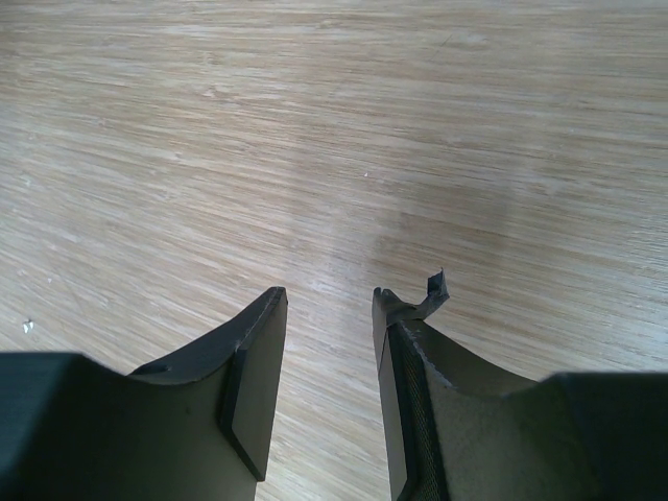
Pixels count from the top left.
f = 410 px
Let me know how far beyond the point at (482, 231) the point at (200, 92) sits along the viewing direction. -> 5.3 cm
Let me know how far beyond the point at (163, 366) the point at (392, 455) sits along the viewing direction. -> 3.3 cm
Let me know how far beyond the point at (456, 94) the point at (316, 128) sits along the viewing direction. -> 2.9 cm
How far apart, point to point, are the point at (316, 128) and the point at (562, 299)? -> 11.8 cm
